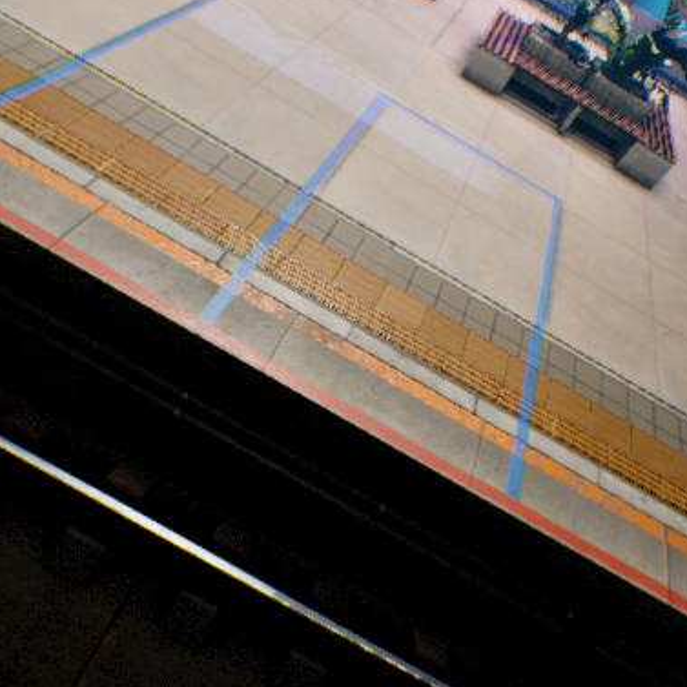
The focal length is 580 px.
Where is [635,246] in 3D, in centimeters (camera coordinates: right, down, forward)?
(440, -145, 912)

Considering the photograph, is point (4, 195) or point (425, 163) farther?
point (425, 163)

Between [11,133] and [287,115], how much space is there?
3274mm

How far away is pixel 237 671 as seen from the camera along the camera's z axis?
4.44m

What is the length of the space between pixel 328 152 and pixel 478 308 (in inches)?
106

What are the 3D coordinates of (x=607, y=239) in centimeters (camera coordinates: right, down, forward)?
(389, -152, 890)

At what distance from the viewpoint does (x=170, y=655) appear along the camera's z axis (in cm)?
432

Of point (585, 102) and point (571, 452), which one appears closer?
point (571, 452)

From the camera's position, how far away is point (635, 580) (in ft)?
16.5

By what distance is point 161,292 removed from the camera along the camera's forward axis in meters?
4.90

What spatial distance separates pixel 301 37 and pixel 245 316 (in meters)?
5.88

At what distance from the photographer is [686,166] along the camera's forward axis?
41.1ft

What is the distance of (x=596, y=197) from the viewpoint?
971cm

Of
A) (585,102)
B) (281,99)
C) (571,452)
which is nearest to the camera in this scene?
(571,452)

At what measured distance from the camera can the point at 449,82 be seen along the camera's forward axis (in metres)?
10.2

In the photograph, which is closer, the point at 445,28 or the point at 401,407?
the point at 401,407

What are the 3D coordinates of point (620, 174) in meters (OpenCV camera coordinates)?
(4.90, -2.99, 10.74)

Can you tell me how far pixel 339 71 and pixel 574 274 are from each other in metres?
4.48

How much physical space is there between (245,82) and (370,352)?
4.25m

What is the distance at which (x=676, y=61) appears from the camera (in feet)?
33.3

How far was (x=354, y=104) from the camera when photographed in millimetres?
8342

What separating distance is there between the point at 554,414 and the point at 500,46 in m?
7.42

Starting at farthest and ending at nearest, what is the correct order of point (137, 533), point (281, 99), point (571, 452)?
point (281, 99) → point (571, 452) → point (137, 533)
